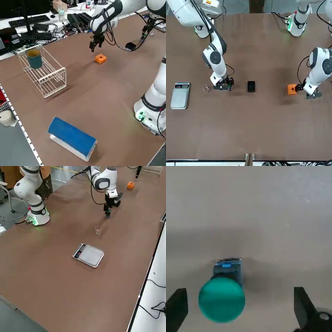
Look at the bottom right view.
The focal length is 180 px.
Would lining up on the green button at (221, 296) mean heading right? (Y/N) N
